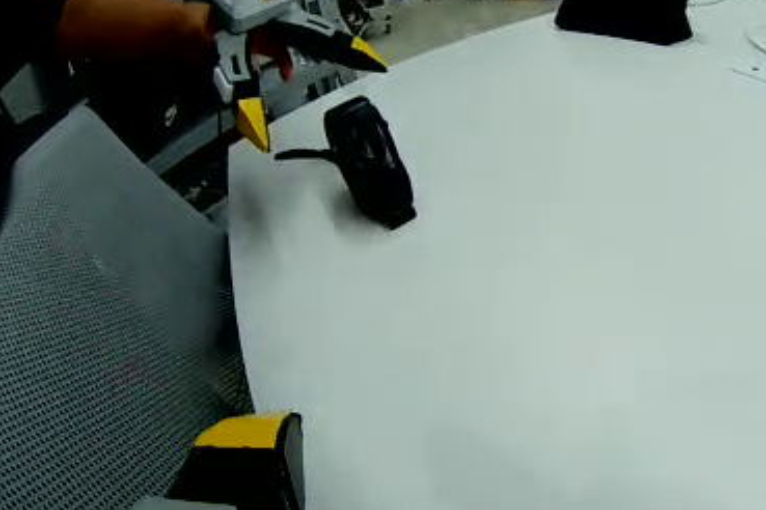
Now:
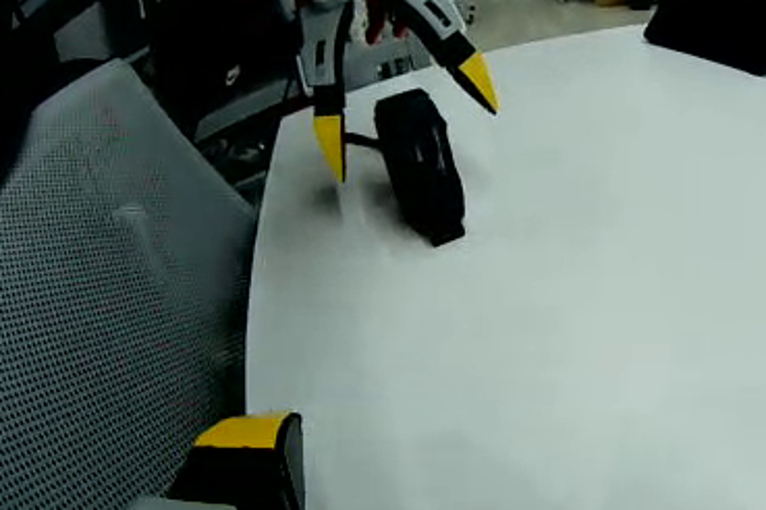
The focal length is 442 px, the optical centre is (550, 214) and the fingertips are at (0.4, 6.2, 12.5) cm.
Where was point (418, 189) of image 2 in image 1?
[370, 181]
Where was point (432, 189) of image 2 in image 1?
[384, 181]
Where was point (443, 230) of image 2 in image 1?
[397, 214]
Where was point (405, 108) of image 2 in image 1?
[349, 115]
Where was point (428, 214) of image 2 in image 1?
[381, 203]
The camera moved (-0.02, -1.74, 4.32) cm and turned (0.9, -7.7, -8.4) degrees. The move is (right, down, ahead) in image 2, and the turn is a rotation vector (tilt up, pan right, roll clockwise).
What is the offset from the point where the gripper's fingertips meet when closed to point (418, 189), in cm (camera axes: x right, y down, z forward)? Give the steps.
Match in image 1: (370, 181)
Lens distortion: too large to triangulate
Estimated depth ≈ 27.8 cm
Right of the camera ≈ -8.6 cm
Down from the camera ≈ -1.6 cm
From the fingertips = (right, down, depth) - fingertips = (-8.6, -1.6, 27.8) - (0.4, 6.2, 12.5) = (-9.0, -7.8, 15.3) cm
Would closing now pinch that exact spot? no
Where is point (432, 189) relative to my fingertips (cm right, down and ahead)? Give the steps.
Match in image 1: (384, 181)
Lens distortion: too large to triangulate
Estimated depth ≈ 27.9 cm
Right of the camera ≈ -7.6 cm
Down from the camera ≈ -1.6 cm
From the fingertips = (right, down, depth) - fingertips = (-7.6, -1.6, 27.9) - (0.4, 6.2, 12.5) = (-8.0, -7.8, 15.4) cm
Would closing now pinch that exact spot? no
